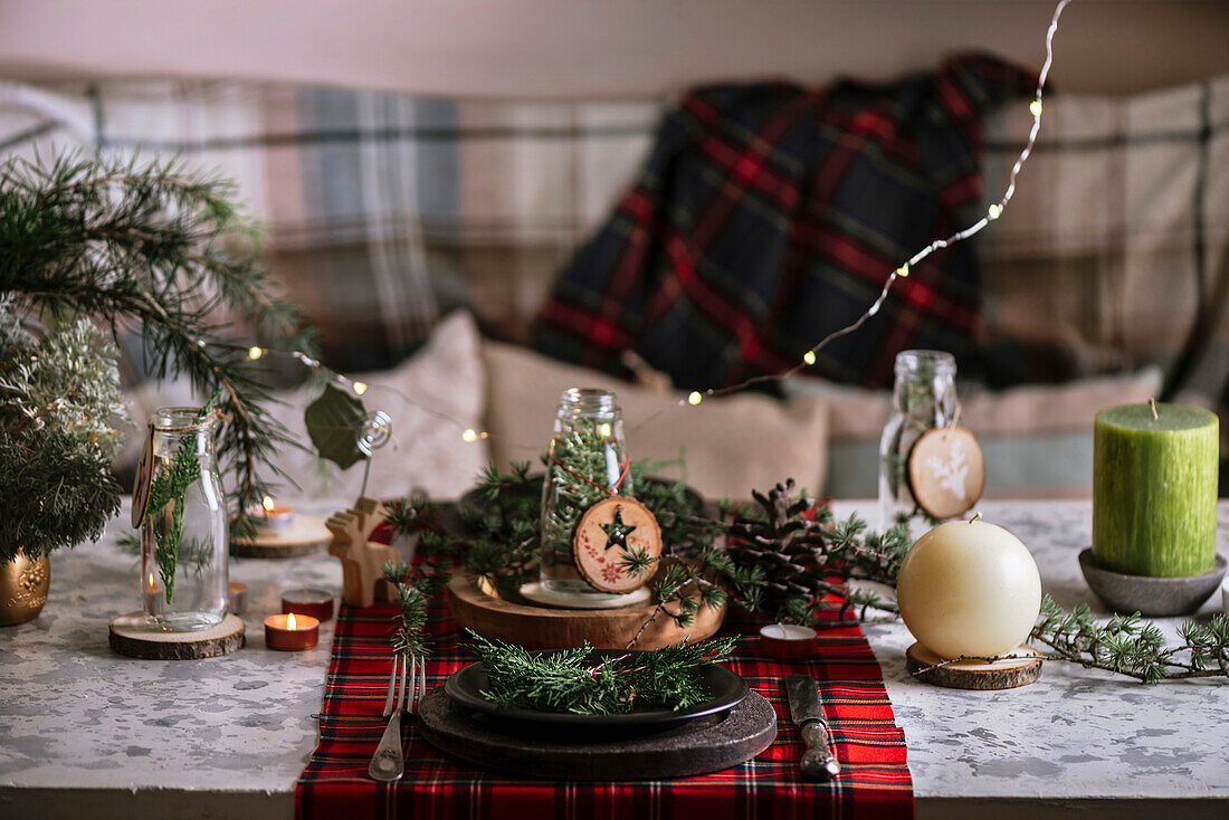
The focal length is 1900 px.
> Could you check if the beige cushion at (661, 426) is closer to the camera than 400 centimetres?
yep
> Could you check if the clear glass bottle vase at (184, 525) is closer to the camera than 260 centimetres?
yep
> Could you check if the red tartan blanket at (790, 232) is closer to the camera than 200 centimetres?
nope
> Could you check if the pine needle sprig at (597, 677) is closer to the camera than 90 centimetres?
nope
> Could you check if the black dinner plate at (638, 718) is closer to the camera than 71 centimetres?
nope
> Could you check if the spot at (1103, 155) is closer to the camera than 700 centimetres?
yep
